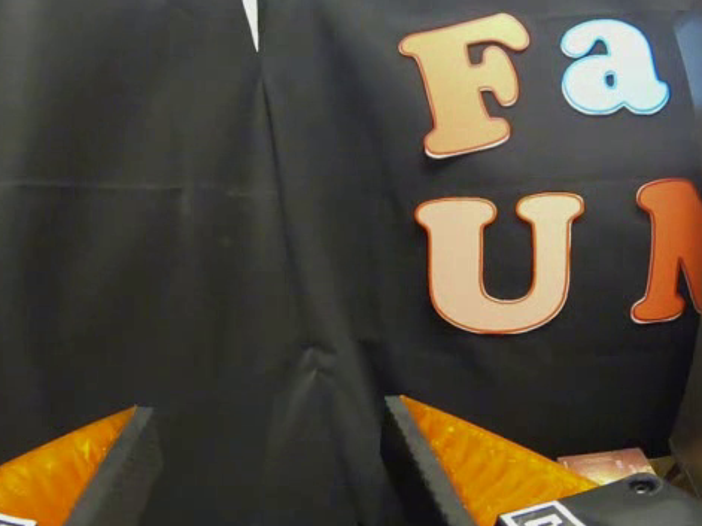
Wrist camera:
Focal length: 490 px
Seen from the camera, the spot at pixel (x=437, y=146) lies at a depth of 973 millimeters.
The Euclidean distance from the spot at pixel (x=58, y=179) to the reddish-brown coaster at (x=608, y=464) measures 1005 millimeters.
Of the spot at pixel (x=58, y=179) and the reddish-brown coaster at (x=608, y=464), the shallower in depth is the spot at pixel (x=58, y=179).
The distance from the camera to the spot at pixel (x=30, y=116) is 427 millimeters.
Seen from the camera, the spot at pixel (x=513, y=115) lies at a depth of 919 millimeters.
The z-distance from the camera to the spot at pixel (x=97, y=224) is 541 millimeters.
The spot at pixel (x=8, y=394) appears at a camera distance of 394 millimeters.
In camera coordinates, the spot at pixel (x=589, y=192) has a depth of 888 millimeters.
